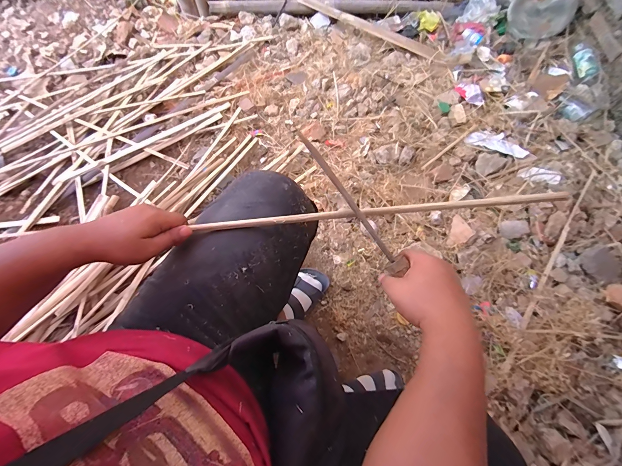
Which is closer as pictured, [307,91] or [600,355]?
[600,355]

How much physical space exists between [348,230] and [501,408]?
545mm

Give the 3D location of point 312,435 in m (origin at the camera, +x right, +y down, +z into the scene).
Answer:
(0.002, 0.208, 0.292)

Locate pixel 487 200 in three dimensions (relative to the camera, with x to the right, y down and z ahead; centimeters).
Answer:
(24.9, -4.5, 40.1)

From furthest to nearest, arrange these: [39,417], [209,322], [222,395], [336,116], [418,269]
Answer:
1. [336,116]
2. [209,322]
3. [418,269]
4. [222,395]
5. [39,417]

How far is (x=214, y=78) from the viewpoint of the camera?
1.061 m

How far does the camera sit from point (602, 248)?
736mm

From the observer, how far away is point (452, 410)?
0.263 meters

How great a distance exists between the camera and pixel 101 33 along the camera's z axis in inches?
44.85

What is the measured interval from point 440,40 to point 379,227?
2.805 feet

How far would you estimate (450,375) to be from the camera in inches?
11.13

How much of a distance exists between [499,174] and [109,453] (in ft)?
3.424

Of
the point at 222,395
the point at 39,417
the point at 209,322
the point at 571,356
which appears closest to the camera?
the point at 39,417

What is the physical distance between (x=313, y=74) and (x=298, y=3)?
325 mm

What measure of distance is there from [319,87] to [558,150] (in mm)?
829

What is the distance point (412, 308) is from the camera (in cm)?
33.7

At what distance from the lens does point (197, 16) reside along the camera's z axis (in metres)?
1.155

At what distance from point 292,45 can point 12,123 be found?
105.3 centimetres

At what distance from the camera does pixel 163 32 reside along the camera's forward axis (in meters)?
1.166

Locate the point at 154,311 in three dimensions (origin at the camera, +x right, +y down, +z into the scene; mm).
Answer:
(-219, 110, 398)

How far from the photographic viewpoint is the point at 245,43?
1.120 m

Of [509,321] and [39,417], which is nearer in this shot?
[39,417]

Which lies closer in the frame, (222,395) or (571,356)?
(222,395)
